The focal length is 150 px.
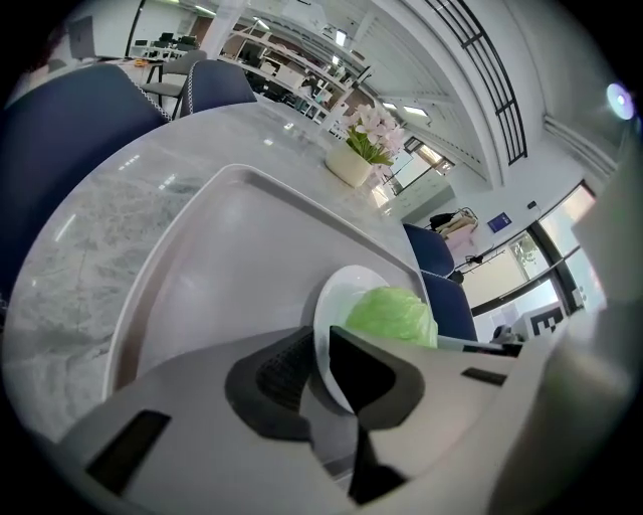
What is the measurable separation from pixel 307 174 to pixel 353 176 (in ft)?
0.496

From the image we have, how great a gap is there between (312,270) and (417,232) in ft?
2.859

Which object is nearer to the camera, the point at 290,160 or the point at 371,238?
the point at 371,238

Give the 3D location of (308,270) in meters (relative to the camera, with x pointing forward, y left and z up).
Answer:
(0.158, 0.012, -0.017)

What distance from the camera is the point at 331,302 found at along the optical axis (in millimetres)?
133

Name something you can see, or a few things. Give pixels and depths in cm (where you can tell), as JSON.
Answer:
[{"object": "tray", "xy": [222, 241], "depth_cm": 11.6}, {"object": "cabbage", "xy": [394, 313]}, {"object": "dish", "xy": [339, 292], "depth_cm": 14.2}]

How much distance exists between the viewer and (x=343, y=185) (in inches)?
14.45

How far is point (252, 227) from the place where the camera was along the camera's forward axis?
0.140m

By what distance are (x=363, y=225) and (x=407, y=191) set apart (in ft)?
14.608

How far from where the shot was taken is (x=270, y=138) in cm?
27.6

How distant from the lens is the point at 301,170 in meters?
0.277

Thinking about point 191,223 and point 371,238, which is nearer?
point 191,223

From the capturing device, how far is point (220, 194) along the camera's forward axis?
13.0cm

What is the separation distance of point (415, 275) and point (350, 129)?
0.356 meters

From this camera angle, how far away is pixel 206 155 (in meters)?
0.153

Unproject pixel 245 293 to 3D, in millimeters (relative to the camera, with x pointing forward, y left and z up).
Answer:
(111, 59, -31)

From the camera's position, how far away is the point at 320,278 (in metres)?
0.163

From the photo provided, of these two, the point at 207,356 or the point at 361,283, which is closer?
the point at 207,356
